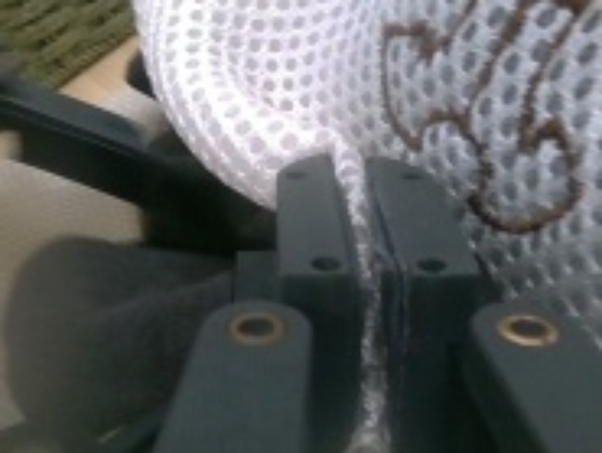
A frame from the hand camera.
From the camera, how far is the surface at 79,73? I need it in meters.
0.33
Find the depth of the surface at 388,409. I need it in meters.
0.09
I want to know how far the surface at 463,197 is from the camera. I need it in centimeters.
10
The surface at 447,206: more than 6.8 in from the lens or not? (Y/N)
N.
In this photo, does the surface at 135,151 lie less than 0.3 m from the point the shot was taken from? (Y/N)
Y.
